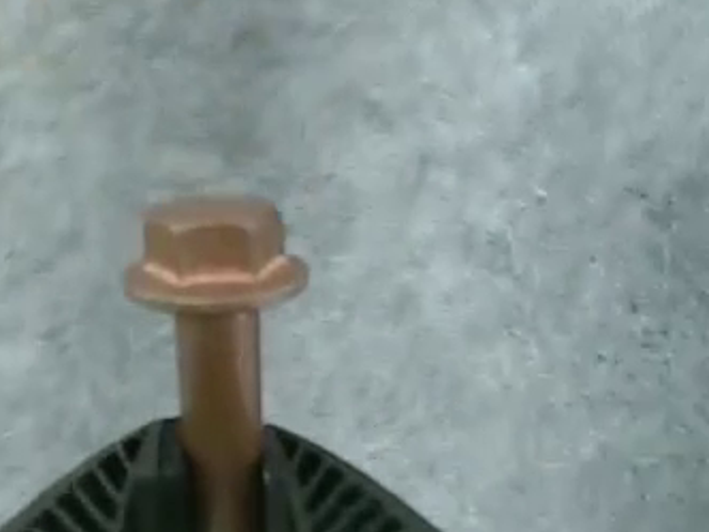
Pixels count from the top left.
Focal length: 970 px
What's the camera depth reading for the surface at (x=379, y=216)? Spell it out.
twenty-eight centimetres
how far is it the surface at (x=400, y=67) to the surface at (x=92, y=289)
Spell it out.
eleven centimetres
How far does the camera sit from the surface at (x=400, y=67)? Spell it out.
twenty-eight centimetres
For the log: distance between the surface at (x=684, y=411) and the surface at (x=73, y=3)? Spell it out.
twenty-two centimetres
Assess if the surface at (x=684, y=411) is at a larger distance from the camera than the surface at (x=92, y=289).
yep
Range to the surface at (x=443, y=69)? Spell it out.
twenty-eight centimetres
Along the viewing direction, how far away is the surface at (x=73, y=3)? Spell it out.
twenty-five centimetres
How far away does the surface at (x=321, y=3) sit from the point where this was shot? Spell it out.
twenty-seven centimetres
